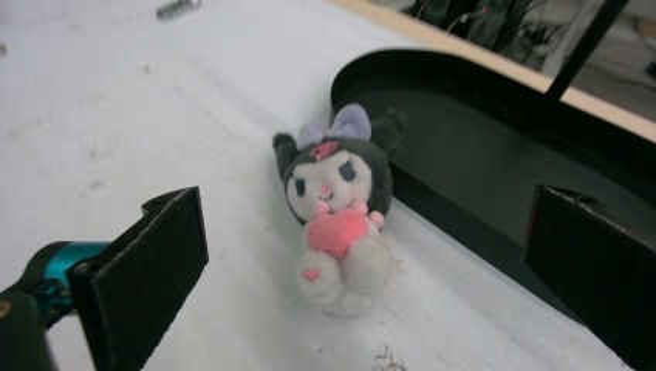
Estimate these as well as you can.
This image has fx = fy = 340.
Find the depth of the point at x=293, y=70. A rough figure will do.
roughly 33 cm
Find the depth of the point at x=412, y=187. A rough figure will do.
roughly 22 cm
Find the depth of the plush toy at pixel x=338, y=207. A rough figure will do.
roughly 18 cm
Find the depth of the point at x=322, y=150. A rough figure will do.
roughly 20 cm
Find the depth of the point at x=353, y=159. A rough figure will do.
roughly 18 cm
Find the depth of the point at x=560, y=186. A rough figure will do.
roughly 25 cm
